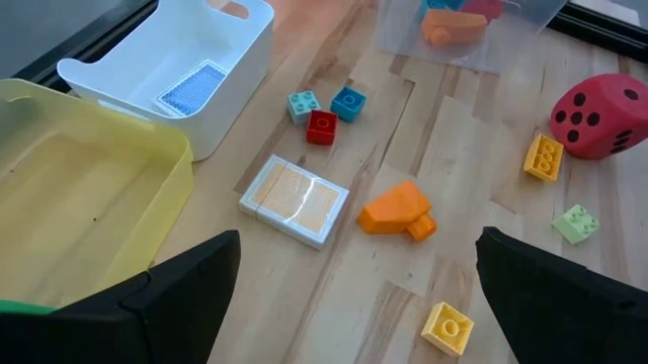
[request] A box must be placed so both the blue brick seen at [349, 100] and the small green brick seen at [577, 223] are to its left in the image. Which one should it sit just beside, the blue brick seen at [349, 100] or the small green brick seen at [577, 223]?
[A] the blue brick
[B] the small green brick
[reply] B
[request] Which image half, left or right, should the arm drop a lid in so it is on the other side from the part of the translucent yellow plastic tray seen at [97, 178]?
[A] left
[B] right
[reply] B
[request] Scanning the image like a line of English text, which would you come to first, the blue brick seen at [349, 100] or the small green brick seen at [577, 223]?
[A] the blue brick
[B] the small green brick
[reply] A
[request] Would a gripper nudging the translucent yellow plastic tray seen at [97, 178] straight to the image's vertical midline push it left or right?
[A] left
[B] right
[reply] B
